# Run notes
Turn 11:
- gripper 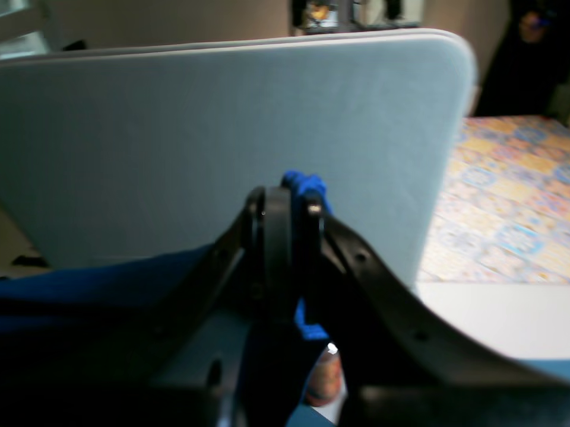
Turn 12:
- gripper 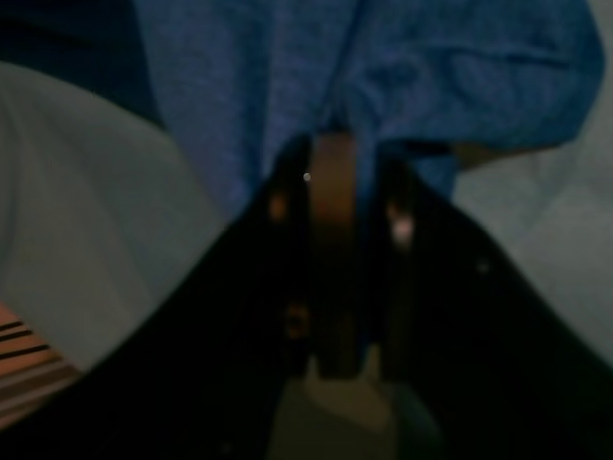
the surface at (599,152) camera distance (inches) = 5.2
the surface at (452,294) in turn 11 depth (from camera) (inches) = 23.5
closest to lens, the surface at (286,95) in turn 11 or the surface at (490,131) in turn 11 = surface at (286,95) in turn 11
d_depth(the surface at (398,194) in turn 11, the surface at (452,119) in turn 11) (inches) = 3.4
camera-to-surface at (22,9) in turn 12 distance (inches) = 11.2
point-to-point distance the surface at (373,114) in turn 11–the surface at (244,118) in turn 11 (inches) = 6.5
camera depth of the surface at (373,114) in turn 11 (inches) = 16.3
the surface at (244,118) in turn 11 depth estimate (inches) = 16.8
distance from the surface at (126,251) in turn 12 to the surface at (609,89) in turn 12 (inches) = 8.9
